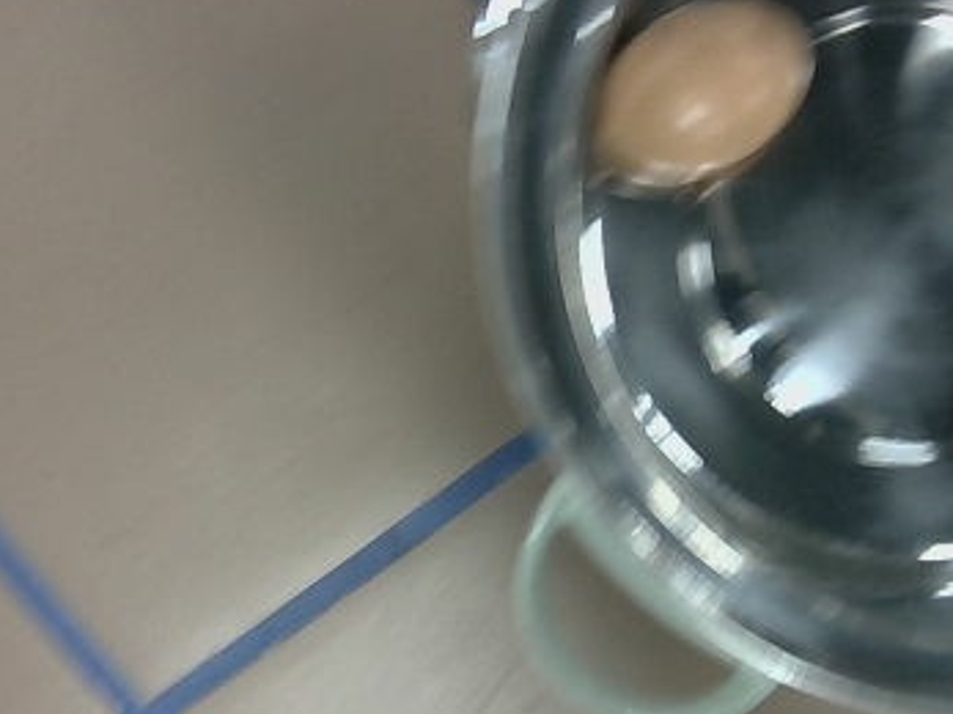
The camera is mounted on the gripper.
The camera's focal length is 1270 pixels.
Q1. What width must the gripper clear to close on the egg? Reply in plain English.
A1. Close to 6.4 cm.

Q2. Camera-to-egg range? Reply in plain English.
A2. Close to 33.9 cm.

